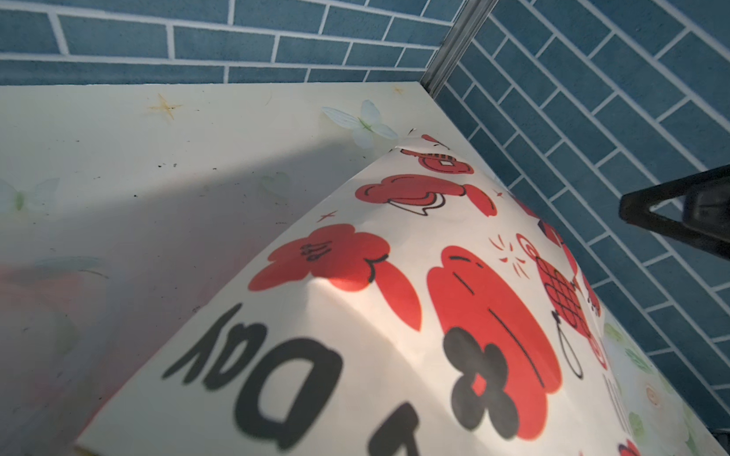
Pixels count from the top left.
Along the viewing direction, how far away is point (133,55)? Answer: 31.0 centimeters
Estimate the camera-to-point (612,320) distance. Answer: 46.3 centimeters
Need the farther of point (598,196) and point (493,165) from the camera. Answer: Point (493,165)
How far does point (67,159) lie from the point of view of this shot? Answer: 23.7 centimeters
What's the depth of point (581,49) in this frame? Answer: 48.2 centimeters
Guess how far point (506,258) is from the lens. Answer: 13.3 centimeters
